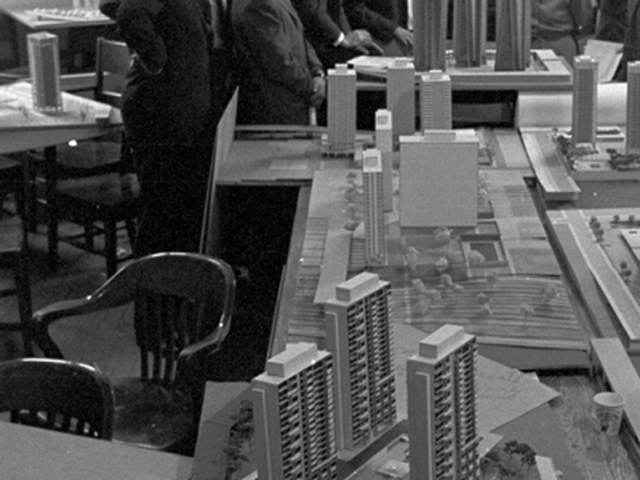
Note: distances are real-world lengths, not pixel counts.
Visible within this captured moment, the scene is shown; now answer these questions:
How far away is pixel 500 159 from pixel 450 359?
276 cm

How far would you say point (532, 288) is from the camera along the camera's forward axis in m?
3.72

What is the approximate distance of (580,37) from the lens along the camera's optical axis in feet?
24.0

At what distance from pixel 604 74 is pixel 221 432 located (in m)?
3.56

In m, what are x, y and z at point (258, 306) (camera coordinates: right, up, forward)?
(-0.25, -0.27, 5.60)

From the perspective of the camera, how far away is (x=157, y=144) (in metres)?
5.81

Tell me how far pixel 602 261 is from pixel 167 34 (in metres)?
2.41

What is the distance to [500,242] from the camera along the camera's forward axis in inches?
162

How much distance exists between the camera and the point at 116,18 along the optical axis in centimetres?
577

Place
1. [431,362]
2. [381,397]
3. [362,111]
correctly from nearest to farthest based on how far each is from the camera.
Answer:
[431,362], [381,397], [362,111]

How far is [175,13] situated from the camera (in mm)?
5597

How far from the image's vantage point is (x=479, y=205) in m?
4.48

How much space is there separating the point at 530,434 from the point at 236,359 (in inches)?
105

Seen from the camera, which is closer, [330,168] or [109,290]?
[109,290]

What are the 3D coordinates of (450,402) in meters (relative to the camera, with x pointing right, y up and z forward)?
(0.23, -0.29, 2.45)

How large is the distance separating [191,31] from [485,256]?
215 cm

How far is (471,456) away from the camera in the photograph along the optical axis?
8.33 feet

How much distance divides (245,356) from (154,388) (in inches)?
59.0

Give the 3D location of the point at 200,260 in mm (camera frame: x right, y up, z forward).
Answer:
(-341, -57, 3978)

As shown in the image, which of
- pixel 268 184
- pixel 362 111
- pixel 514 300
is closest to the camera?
pixel 514 300

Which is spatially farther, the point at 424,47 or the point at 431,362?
the point at 424,47

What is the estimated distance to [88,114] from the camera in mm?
6349

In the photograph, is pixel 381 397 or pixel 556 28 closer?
pixel 381 397
